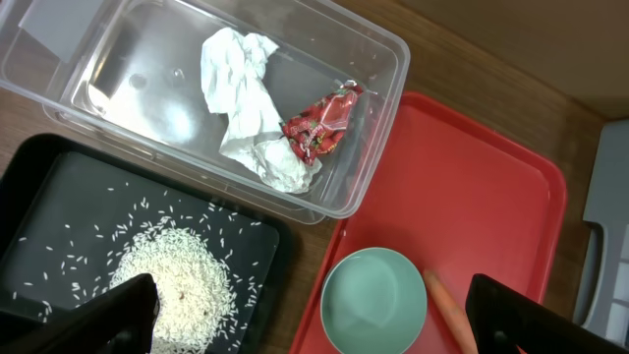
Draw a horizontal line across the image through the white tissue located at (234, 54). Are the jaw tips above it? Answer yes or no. no
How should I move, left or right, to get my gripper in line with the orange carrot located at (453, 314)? right
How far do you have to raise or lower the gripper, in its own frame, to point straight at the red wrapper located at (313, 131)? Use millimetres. down by 38 mm
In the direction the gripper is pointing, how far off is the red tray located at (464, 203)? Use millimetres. about 293 mm
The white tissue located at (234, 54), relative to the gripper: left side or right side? left
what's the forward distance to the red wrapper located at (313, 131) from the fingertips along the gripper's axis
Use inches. about 10.7 in
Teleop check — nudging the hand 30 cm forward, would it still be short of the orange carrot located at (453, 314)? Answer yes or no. no
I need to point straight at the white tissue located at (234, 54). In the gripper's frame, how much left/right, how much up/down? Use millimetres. left by 85 mm and up by 42 mm
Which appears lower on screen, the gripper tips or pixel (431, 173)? the gripper tips
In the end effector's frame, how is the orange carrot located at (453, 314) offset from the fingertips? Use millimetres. right by 163 mm, down by 236 mm and forward by 194 mm
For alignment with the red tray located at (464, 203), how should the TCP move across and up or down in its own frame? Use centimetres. right by 19.8 cm and down by 14.3 cm
